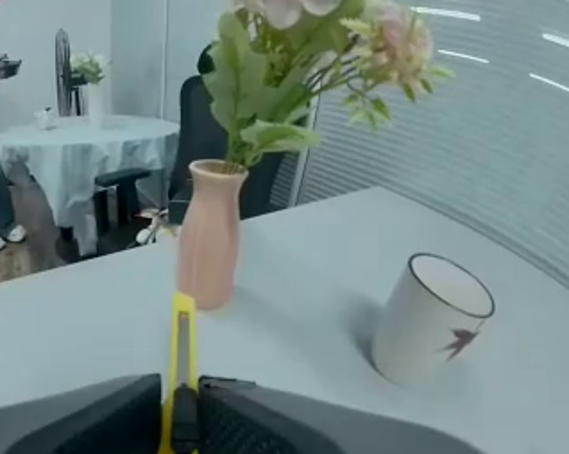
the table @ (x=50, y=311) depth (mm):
175
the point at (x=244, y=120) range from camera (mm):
184
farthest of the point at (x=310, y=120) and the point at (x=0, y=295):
point at (x=310, y=120)
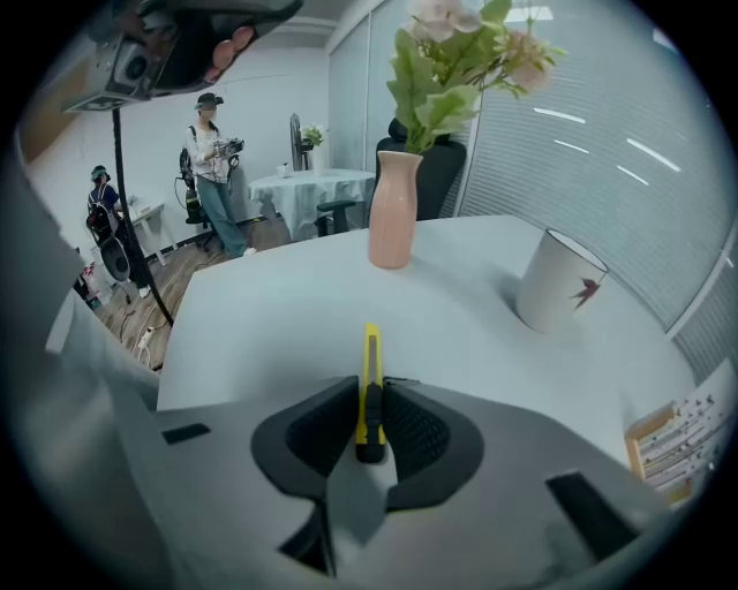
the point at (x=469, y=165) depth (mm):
668
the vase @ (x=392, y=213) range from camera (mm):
178
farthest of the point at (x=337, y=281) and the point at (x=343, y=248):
point at (x=343, y=248)
